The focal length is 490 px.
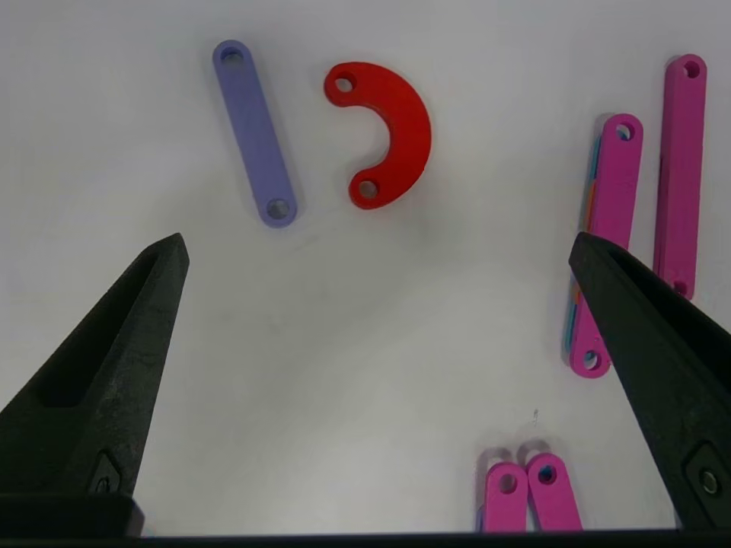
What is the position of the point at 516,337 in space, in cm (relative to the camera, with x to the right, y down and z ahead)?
(7.4, 3.1, 24.5)

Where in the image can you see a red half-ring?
[410, 130]

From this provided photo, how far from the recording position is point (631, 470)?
0.252 metres

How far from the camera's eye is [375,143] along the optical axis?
9.30 inches

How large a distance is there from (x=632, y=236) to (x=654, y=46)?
101mm

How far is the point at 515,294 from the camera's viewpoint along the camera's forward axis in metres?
0.245

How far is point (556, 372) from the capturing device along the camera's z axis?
0.247 metres

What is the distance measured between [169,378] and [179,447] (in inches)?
1.25

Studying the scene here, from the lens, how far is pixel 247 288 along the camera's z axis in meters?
0.226

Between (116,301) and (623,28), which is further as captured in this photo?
(623,28)

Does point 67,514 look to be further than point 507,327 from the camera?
No

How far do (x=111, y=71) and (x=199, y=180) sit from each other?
65 millimetres

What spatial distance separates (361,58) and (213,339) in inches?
5.94

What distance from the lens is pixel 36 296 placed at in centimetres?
21.3

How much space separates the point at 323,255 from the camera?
23.1 centimetres

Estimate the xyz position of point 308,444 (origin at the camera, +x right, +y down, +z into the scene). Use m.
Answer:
(-0.027, 0.080, 0.229)

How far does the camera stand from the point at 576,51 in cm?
25.3

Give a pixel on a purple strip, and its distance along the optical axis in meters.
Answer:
(253,134), 0.218 meters

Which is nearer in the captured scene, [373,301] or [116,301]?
[116,301]
